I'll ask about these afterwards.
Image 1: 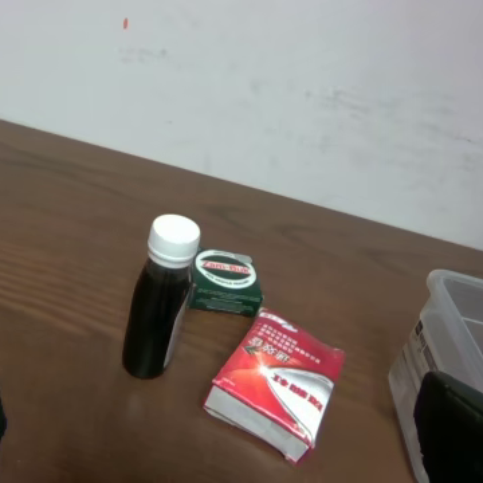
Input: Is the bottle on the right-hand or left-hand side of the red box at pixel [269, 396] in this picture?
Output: Left.
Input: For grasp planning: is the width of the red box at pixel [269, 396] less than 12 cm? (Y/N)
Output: Y.
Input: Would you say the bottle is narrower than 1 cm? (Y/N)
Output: N.
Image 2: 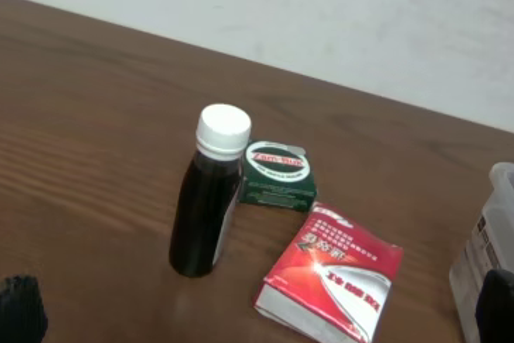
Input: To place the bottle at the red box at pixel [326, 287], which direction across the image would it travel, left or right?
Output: Right.
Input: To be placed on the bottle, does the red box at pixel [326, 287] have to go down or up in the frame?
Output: Up.
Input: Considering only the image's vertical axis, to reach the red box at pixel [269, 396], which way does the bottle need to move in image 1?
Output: Down.
